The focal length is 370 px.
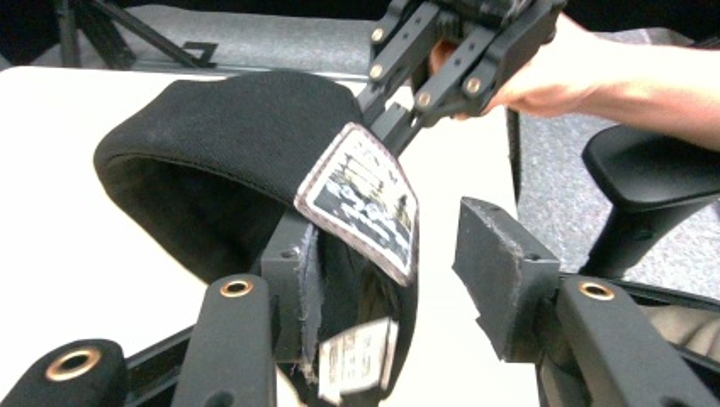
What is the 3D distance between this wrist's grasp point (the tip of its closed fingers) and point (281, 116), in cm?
5.2

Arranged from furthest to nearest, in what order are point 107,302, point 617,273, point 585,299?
1. point 617,273
2. point 107,302
3. point 585,299

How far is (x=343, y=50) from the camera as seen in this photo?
1365 mm

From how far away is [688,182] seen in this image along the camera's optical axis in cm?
32.1

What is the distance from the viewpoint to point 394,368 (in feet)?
0.420

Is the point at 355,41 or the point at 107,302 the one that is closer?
the point at 107,302

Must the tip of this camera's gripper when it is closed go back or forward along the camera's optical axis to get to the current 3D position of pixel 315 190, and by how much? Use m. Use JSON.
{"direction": "back", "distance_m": 0.025}

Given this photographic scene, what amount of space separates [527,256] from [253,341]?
54 mm

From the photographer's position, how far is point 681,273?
3.339 ft

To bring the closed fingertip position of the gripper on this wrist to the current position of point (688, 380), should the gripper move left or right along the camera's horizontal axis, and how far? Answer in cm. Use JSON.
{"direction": "right", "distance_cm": 3.4}

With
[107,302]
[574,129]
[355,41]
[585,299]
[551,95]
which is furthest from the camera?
[355,41]

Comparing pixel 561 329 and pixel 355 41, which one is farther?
pixel 355 41

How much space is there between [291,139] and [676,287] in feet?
4.182

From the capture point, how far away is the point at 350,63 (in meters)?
1.328

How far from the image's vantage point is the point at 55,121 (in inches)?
15.86

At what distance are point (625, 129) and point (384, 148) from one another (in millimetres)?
345

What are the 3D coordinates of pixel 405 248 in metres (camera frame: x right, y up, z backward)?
(0.013, -0.013, -0.109)

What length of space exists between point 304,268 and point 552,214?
1188 millimetres

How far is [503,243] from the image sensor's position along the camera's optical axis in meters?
0.080

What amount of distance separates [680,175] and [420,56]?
0.938 feet

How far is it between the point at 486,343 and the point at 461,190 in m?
0.138

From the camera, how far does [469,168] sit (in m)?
0.361

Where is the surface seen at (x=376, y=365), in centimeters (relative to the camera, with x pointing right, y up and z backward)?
(0.6, -5.8, -13.3)

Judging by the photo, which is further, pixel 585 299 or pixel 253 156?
pixel 253 156

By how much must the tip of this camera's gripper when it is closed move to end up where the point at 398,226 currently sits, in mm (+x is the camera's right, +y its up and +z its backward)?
(4, 0, -15)

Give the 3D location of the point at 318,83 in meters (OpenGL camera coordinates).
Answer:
(-0.016, 0.045, -0.137)

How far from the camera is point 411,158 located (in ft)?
1.210
